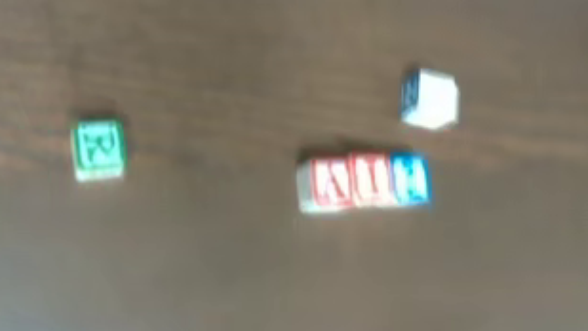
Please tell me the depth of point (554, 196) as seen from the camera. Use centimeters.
53.0
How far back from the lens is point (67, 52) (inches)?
16.3
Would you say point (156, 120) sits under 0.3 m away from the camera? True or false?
false
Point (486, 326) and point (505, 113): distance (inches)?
7.0
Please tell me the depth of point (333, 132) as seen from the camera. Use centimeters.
47.1
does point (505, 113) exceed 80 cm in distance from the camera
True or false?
false
